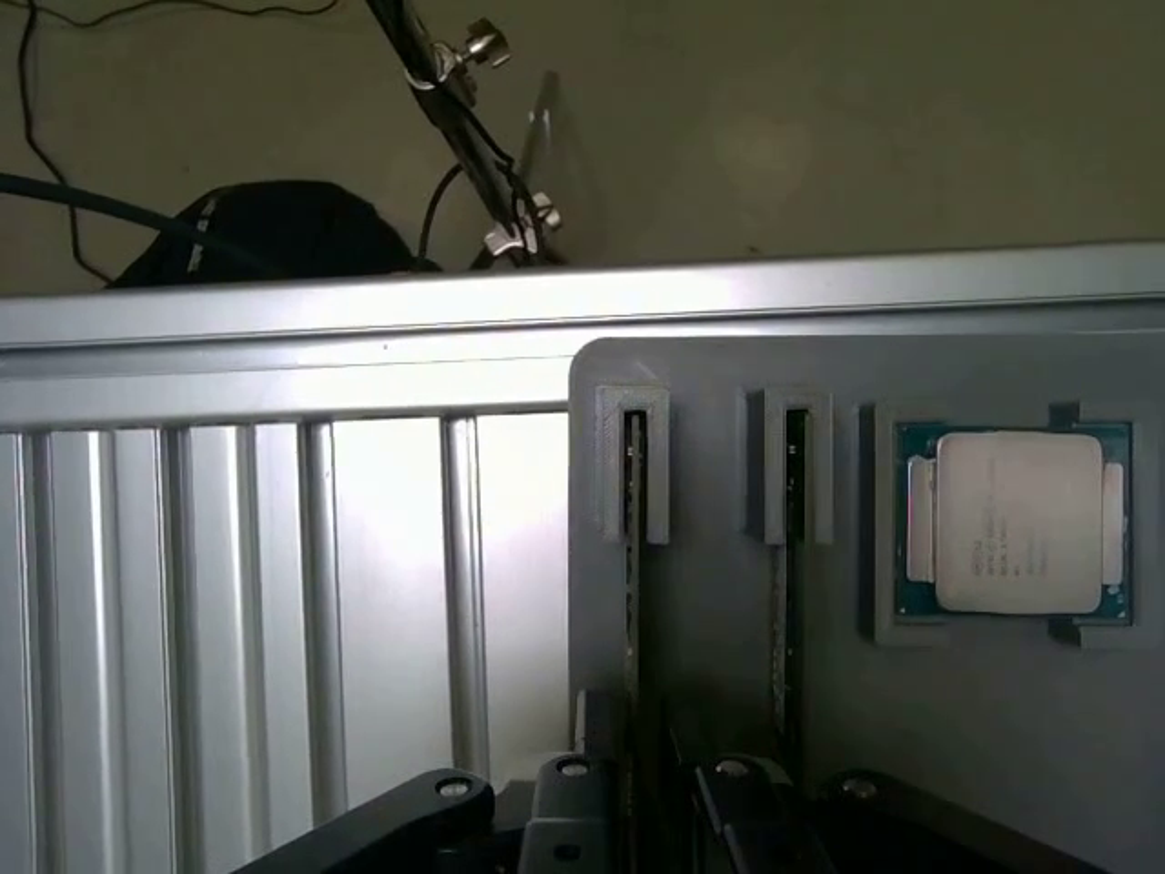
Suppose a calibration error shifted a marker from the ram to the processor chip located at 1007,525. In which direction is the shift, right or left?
right
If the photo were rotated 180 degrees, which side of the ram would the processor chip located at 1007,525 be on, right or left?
left
